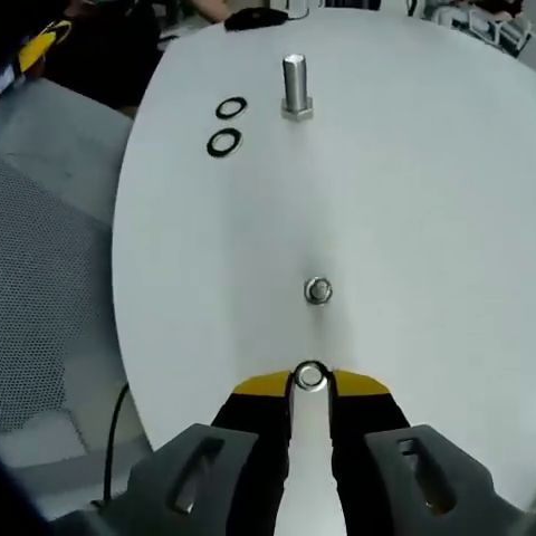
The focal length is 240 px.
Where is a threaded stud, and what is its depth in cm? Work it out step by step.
Pixel: (318, 292)
Edge pixels: (304, 290), (332, 290)
Size in the image = 332 − 304 = 28 px
Actual size ≈ 2.1 cm
Depth = focal length × actual size ÷ size in the image = 240 × 2.1 ÷ 28 = 18.0 cm
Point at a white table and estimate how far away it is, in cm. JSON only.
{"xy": [467, 223], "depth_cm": 18.1}
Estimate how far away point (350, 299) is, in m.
0.176
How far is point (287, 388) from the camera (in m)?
0.091
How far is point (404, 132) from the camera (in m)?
0.195
